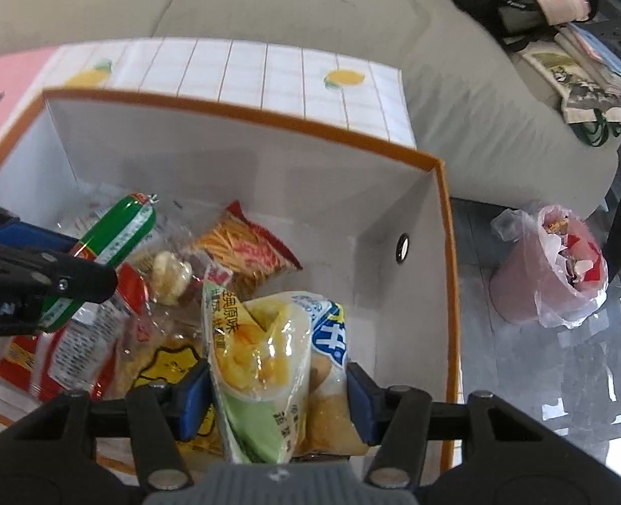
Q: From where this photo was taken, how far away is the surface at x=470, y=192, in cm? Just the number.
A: 73.3
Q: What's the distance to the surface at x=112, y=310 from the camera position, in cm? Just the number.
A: 22.9
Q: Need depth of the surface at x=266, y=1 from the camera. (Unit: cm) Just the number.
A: 53.4
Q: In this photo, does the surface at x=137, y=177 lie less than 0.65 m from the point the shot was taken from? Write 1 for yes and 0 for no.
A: 1
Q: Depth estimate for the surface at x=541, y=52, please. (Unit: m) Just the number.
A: 0.664
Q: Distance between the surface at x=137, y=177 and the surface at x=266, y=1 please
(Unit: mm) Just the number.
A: 445
